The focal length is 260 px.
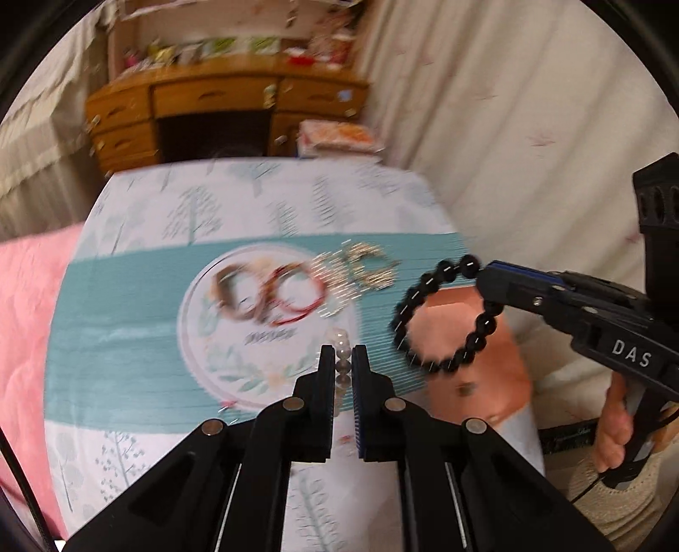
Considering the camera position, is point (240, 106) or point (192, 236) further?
point (240, 106)

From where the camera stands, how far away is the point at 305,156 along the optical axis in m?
0.752

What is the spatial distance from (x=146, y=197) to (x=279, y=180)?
23.3 centimetres

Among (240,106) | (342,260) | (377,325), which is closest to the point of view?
(377,325)

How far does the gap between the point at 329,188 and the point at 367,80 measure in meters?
0.764

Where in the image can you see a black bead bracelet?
[446,314]

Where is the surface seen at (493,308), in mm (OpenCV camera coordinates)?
(98, 13, 143)

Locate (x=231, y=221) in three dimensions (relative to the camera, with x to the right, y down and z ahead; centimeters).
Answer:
(-15.0, -9.4, 33.8)

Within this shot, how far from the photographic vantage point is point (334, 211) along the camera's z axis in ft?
1.299

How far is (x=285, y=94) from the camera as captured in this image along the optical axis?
29.59 inches

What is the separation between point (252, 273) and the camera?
304 mm

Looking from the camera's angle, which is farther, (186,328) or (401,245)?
(401,245)

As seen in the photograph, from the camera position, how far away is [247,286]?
0.294 meters

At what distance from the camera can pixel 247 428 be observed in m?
0.070

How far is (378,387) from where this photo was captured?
0.091m

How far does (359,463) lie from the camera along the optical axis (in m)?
0.218

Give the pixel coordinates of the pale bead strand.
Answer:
[343,353]

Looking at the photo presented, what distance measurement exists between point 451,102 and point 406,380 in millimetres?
602

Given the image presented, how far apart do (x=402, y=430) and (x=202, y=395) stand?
22.3 cm
